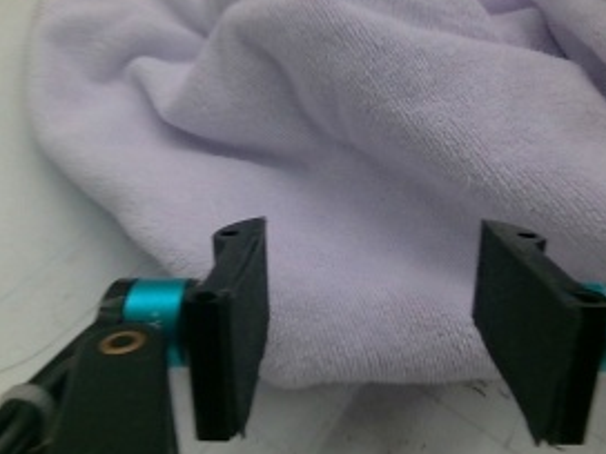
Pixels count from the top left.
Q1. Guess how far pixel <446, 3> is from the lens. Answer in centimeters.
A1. Somewhere near 15.9 cm.

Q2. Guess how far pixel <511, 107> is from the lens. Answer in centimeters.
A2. Somewhere near 12.8 cm.

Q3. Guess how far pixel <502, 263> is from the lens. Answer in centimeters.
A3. Somewhere near 8.8 cm.

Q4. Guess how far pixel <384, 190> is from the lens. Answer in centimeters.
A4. Somewhere near 15.0 cm.

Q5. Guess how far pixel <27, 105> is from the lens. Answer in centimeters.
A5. Somewhere near 21.0 cm.

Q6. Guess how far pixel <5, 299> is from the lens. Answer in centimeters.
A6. Somewhere near 15.8 cm.

